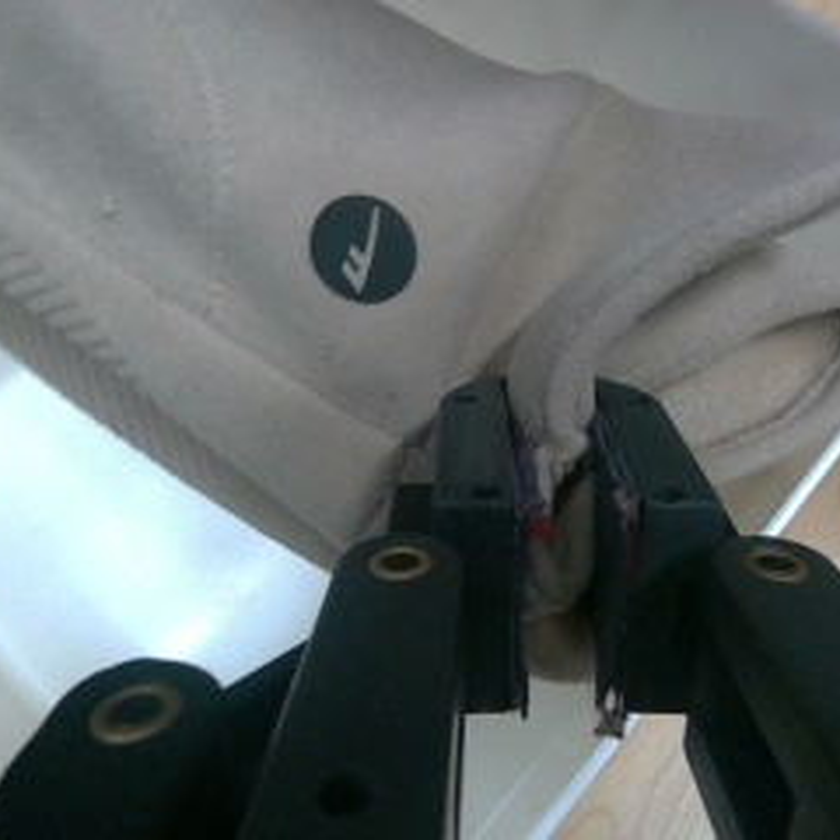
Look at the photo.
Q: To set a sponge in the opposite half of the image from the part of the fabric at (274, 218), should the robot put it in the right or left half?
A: right
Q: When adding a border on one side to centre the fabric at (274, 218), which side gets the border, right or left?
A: left
